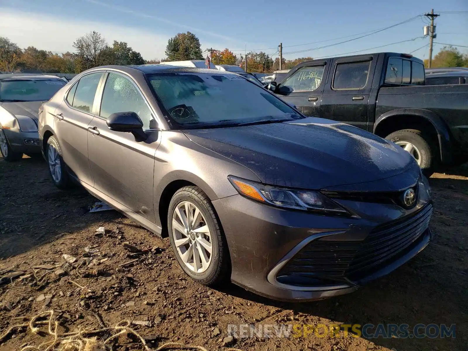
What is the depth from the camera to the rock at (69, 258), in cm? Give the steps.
Opposite edges: (62, 255), (75, 261)
Physical size across the view ≈ 12.6 cm
Size in the image = √((75 - 62)² + (261 - 255)²) = 14 px
Focal length ≈ 350 px
Distance from the camera = focal length · physical size / size in the image = 350 · 12.6 / 14 = 315.0 cm
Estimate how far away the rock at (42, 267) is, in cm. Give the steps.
Opposite edges: (31, 267), (54, 267)
Physical size across the view ≈ 19.1 cm
Size in the image = 54 - 31 = 23 px
Distance from the camera = focal length · physical size / size in the image = 350 · 19.1 / 23 = 290.7 cm
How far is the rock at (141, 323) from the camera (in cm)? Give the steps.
Opposite edges: (131, 321), (151, 324)
Physical size across the view ≈ 12.7 cm
Size in the image = √((151 - 131)² + (324 - 321)²) = 20 px
Distance from the camera = focal length · physical size / size in the image = 350 · 12.7 / 20 = 222.2 cm
